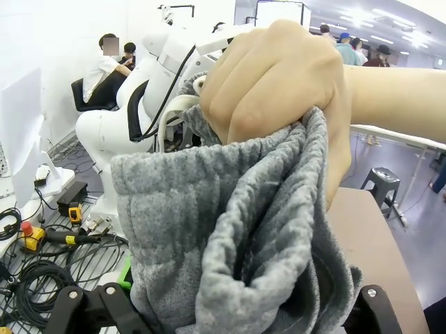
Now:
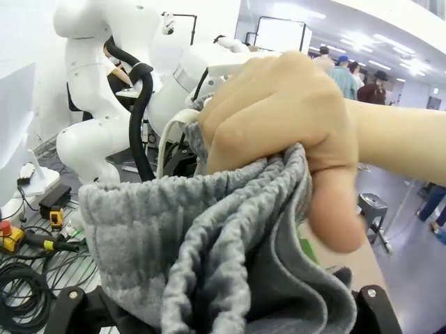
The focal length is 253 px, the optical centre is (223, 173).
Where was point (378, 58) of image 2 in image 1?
[379, 33]
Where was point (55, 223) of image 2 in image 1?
[74, 219]
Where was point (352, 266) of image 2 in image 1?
[365, 236]
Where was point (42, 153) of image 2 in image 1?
[54, 156]
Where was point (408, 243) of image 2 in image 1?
[423, 216]
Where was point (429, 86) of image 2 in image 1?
[433, 58]
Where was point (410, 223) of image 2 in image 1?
[424, 196]
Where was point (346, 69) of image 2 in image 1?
[348, 45]
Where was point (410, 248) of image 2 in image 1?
[424, 220]
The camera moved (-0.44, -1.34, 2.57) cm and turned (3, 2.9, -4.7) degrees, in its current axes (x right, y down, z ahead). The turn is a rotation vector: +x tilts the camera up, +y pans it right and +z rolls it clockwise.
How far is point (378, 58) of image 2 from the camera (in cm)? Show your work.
Match in image 1: (379, 33)
Lens distortion: too large to triangulate
Depth: about 488.3 cm
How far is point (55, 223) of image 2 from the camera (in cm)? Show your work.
Match in image 1: (74, 219)
Lens distortion: too large to triangulate
Depth: about 69.8 cm
